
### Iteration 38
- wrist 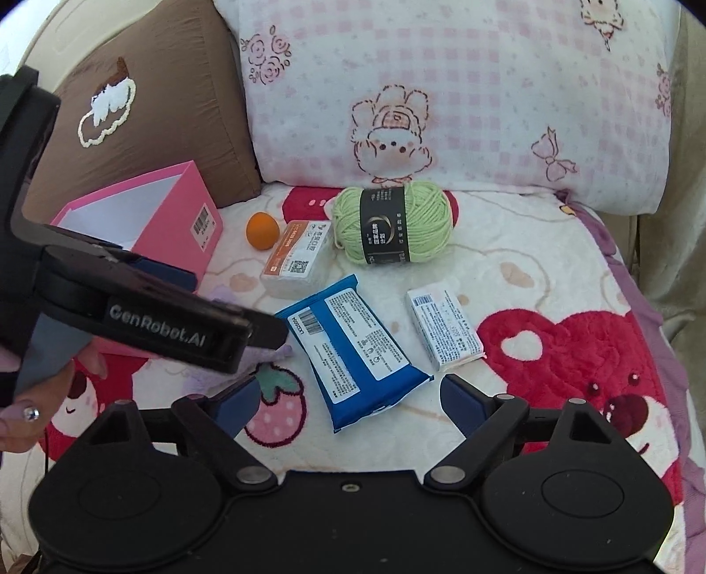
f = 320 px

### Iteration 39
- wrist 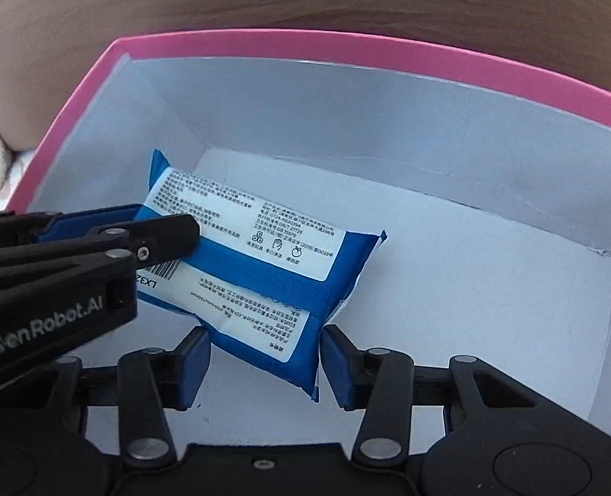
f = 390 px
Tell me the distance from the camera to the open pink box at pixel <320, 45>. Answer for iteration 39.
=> Approx. 13.4 cm
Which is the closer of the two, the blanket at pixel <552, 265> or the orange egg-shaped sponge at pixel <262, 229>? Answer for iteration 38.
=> The blanket

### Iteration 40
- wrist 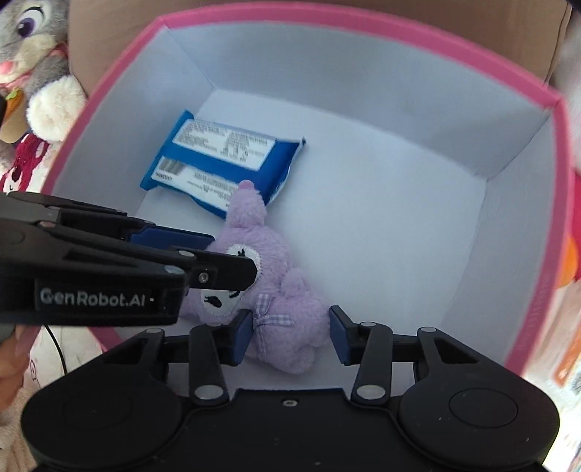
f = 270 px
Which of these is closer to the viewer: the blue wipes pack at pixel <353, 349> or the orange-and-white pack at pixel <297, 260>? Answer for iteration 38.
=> The blue wipes pack
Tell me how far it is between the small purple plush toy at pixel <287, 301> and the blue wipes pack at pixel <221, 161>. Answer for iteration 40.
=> Approx. 12.0 cm
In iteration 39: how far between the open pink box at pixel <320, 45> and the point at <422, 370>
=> Approx. 11.6 cm
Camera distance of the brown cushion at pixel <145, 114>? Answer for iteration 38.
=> Approx. 33.1 cm
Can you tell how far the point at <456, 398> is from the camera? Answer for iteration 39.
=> Approx. 7.6 cm
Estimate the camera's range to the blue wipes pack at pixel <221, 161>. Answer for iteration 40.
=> Approx. 20.2 cm
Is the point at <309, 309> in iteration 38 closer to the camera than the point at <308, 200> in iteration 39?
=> No
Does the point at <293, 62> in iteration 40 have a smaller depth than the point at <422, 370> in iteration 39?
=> No
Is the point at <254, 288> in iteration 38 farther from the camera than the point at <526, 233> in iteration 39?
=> Yes
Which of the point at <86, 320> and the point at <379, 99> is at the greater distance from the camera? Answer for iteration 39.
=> The point at <379, 99>
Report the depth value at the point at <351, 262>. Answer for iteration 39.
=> Approx. 14.8 cm
